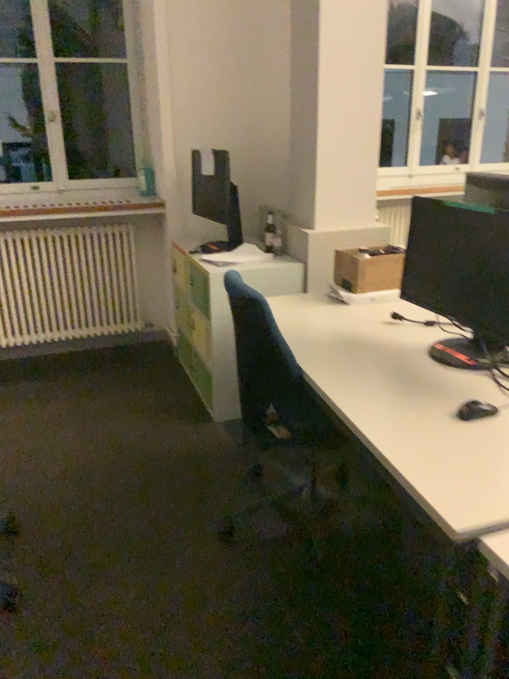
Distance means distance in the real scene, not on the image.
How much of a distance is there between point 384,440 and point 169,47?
2.77 metres

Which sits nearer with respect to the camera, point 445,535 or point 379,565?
point 445,535

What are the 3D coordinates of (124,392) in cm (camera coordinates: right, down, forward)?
(-76, 36, 332)

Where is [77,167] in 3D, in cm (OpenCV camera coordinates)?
(-139, -130, 444)

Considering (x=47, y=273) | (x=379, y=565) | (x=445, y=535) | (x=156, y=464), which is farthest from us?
(x=47, y=273)

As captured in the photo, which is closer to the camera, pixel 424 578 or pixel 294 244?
pixel 424 578

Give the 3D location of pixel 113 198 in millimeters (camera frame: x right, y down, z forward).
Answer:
(-882, -842, 3566)

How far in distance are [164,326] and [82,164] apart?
1507 mm

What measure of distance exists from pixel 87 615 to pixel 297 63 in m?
2.60

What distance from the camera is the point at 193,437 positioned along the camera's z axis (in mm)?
2814

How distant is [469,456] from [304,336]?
2.77 ft

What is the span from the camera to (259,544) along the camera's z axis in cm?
208

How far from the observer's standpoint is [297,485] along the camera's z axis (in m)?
2.31

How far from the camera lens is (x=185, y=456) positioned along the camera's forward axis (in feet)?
8.68

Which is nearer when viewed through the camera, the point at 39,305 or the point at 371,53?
the point at 371,53

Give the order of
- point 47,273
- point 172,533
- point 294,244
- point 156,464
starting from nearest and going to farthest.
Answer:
point 172,533, point 156,464, point 294,244, point 47,273

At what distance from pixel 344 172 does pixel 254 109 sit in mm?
959

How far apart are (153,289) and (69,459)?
1651mm

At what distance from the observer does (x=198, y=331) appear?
10.1ft

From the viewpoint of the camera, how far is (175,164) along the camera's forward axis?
3555mm

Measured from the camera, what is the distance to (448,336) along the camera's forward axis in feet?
6.63

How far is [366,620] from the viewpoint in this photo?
175 cm

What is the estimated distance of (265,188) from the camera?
3553mm
